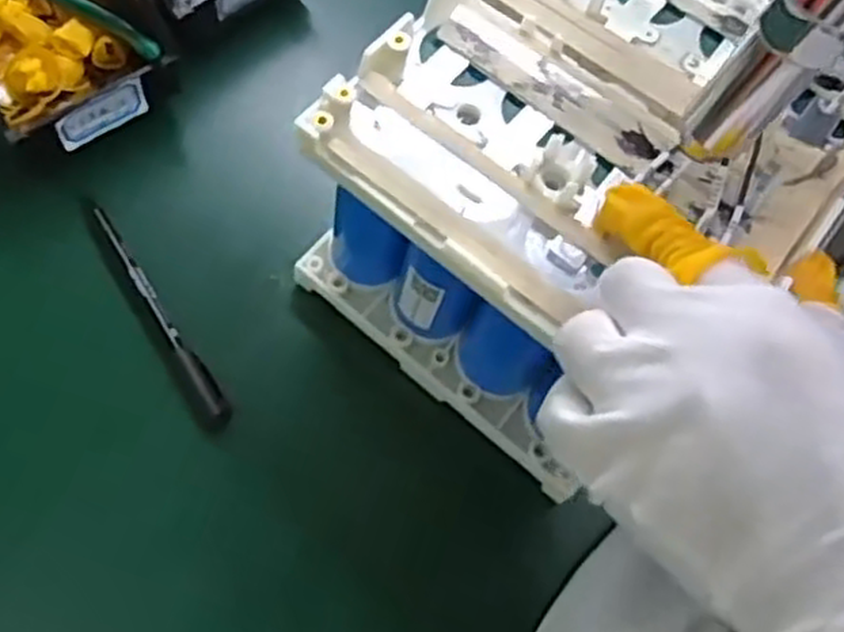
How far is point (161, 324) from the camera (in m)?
0.43
